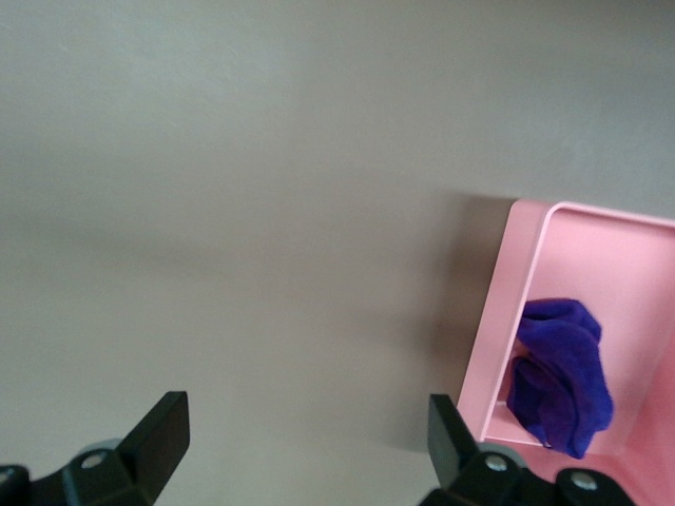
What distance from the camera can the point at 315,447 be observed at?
1.734ft

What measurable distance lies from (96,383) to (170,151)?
311mm

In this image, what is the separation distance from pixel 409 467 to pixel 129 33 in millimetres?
602

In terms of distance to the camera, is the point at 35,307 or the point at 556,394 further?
the point at 35,307

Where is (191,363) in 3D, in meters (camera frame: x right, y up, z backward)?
(-0.183, -0.134, -0.501)

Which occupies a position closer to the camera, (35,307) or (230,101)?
(230,101)

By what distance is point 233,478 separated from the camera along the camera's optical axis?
544 millimetres

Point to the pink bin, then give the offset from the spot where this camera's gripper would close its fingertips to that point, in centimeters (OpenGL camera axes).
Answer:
(506, 317), offset (17.4, -0.2, -23.4)

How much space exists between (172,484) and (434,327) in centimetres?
41.3

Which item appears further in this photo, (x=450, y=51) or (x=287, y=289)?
(x=287, y=289)

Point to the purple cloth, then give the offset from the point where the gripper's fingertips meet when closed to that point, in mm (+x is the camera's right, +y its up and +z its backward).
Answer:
[565,369], offset (246, -60, -259)

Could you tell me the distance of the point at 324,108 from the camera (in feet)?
1.382

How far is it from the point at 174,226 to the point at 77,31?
214mm

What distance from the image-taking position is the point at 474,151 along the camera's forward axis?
1.407 feet

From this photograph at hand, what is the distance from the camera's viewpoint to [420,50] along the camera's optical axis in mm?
405

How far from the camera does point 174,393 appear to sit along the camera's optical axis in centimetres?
14.5

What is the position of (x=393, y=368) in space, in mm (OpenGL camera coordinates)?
(65, -139, -497)

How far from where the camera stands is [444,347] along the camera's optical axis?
48.8 centimetres

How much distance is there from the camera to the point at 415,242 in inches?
17.95
